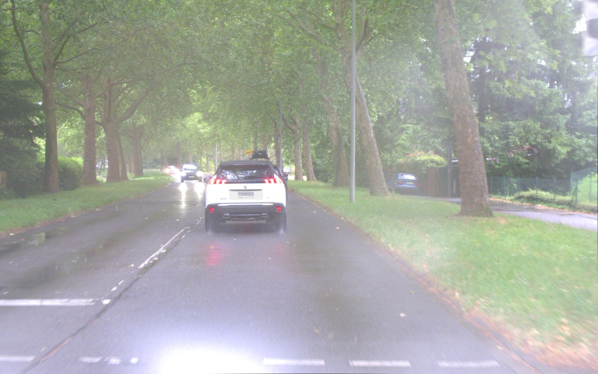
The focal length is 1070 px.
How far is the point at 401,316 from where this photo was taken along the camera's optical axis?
1066cm

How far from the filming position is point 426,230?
2052 cm

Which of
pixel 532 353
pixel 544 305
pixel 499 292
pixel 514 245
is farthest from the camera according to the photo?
pixel 514 245

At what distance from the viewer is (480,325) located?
1003 centimetres

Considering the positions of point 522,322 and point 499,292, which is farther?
point 499,292

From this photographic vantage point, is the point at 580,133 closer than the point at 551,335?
No

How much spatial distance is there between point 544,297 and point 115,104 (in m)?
69.3

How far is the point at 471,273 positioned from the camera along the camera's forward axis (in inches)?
505

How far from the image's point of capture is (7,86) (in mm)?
45100

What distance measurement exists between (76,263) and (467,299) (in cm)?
631

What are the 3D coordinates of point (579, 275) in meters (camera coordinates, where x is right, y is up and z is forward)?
(3.26, -1.06, 12.33)

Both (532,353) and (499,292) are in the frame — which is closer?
(532,353)

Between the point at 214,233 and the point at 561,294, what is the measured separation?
11.8 m

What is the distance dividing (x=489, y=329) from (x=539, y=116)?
40.8 meters

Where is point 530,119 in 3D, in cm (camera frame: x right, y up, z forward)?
(1059, 287, 4844)

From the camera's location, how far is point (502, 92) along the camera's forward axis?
51102 mm

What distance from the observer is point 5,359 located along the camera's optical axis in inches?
319

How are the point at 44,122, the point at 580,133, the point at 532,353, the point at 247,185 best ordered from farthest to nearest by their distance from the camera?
the point at 580,133
the point at 44,122
the point at 247,185
the point at 532,353

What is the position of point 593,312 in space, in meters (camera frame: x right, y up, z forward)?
(2.60, -1.13, 9.36)

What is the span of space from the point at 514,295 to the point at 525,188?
41.9 meters

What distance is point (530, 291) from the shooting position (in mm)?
10827

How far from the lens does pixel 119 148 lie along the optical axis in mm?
77751

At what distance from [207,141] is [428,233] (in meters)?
5.20
